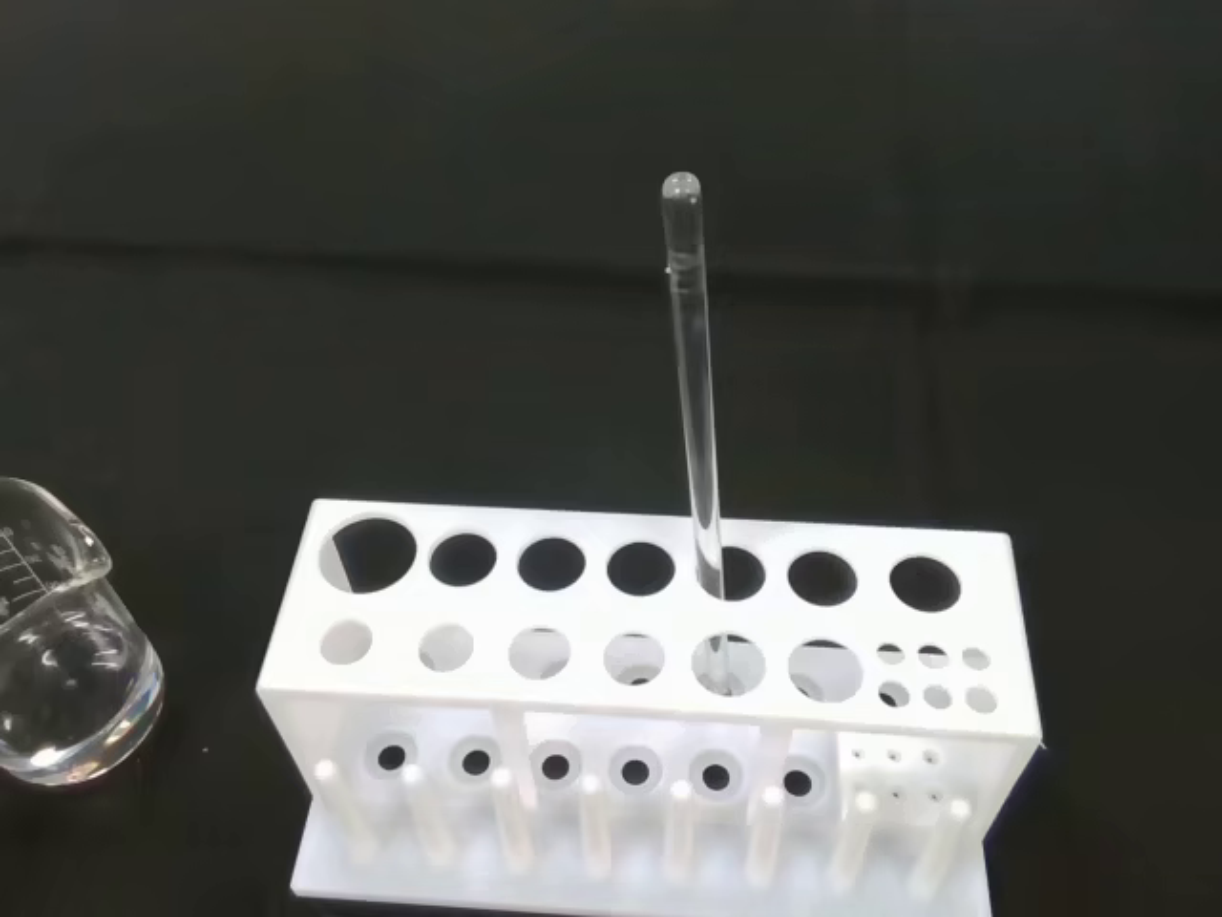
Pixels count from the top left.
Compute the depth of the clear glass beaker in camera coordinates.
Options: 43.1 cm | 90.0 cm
43.1 cm

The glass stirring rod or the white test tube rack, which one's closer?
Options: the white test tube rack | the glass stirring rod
the glass stirring rod

